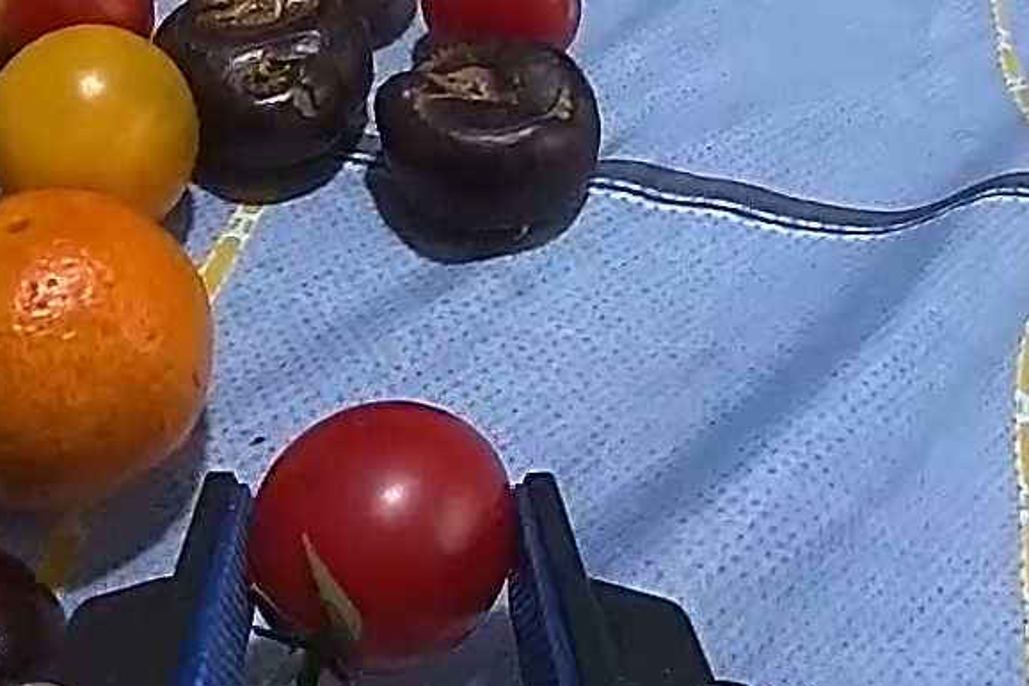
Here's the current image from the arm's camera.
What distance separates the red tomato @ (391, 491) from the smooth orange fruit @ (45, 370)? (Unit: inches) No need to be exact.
about 2 inches

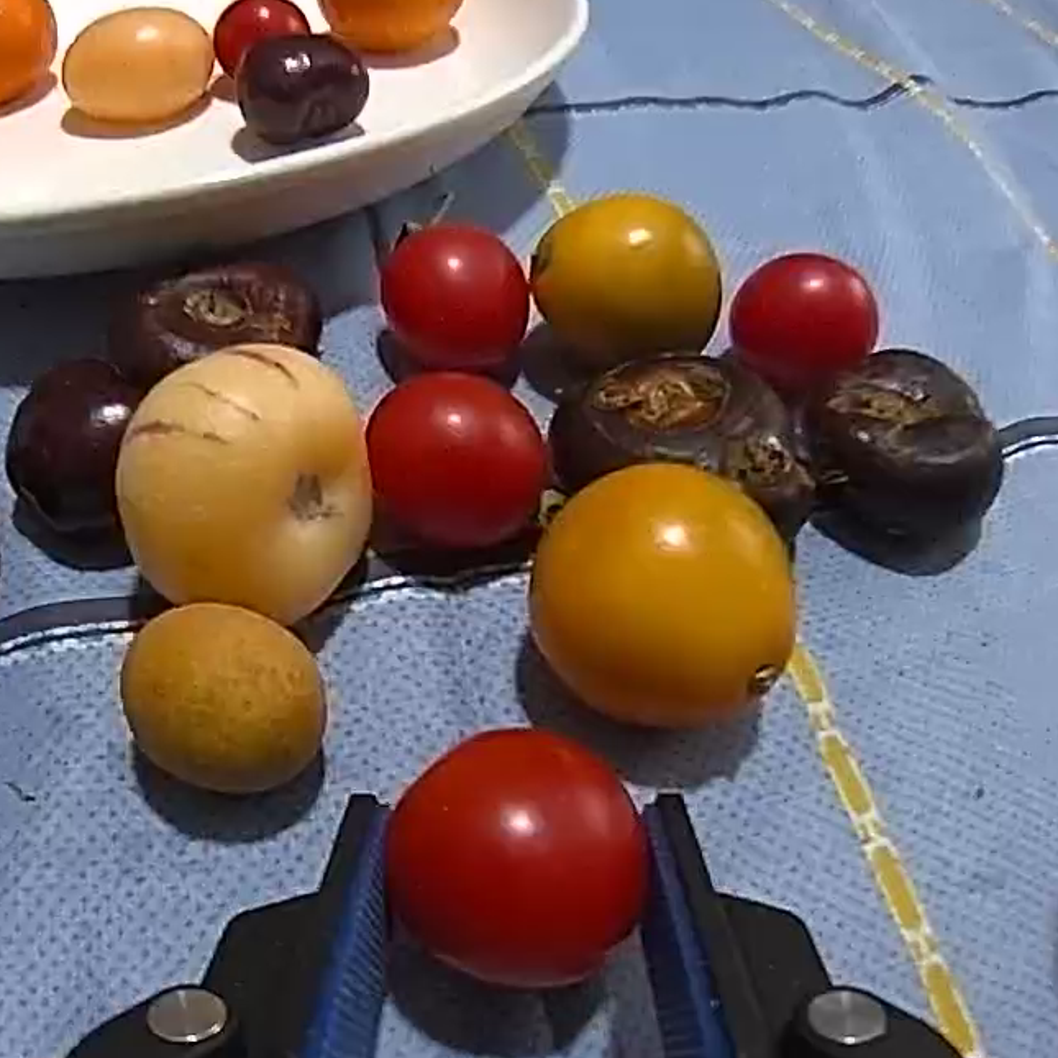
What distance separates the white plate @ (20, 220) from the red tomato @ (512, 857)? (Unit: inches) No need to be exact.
about 6 inches

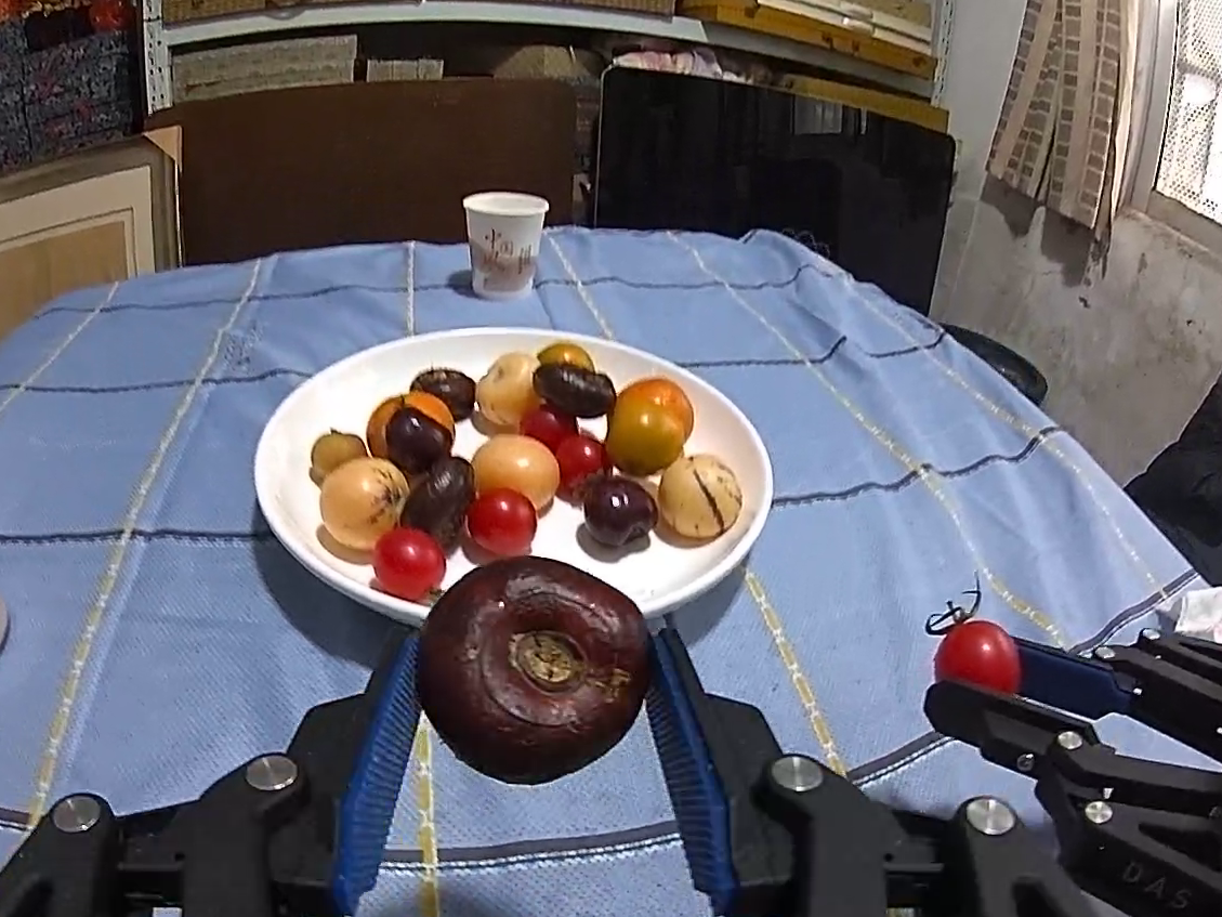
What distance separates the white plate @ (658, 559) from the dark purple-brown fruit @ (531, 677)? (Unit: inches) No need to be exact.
about 8 inches

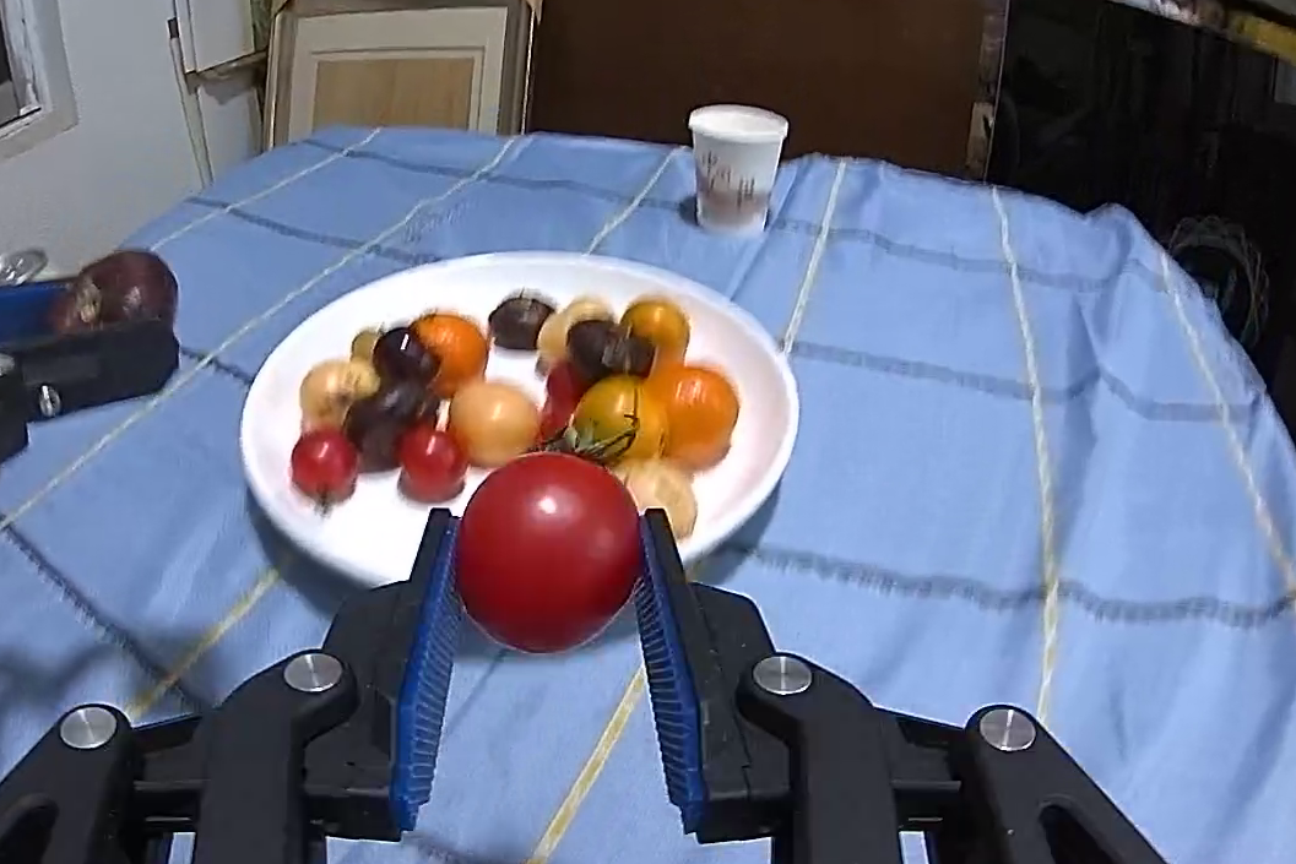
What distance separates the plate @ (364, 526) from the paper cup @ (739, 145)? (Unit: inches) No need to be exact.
about 14 inches

